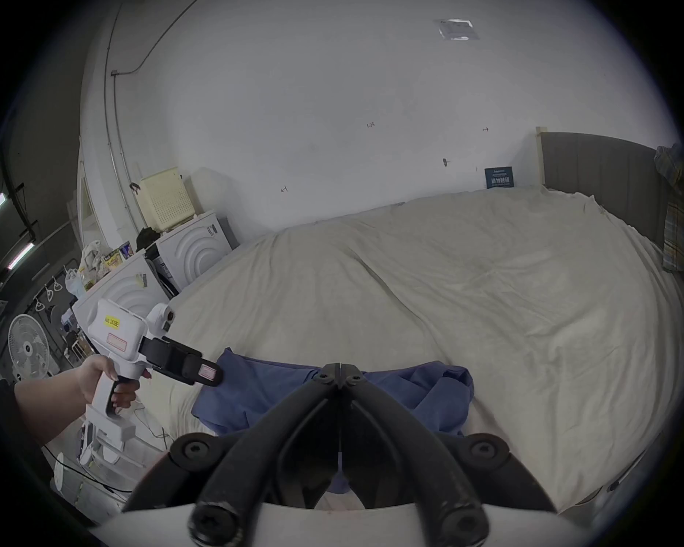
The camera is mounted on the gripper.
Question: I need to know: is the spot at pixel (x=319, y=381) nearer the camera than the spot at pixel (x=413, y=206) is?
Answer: Yes

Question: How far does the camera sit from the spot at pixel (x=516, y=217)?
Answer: Approximately 502 millimeters.

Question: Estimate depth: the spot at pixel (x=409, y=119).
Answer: It's roughly 847 millimeters from the lens.

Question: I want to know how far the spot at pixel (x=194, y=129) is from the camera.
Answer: The depth is 1113 millimeters.

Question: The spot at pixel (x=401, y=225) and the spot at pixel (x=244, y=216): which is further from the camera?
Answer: The spot at pixel (x=244, y=216) is further.

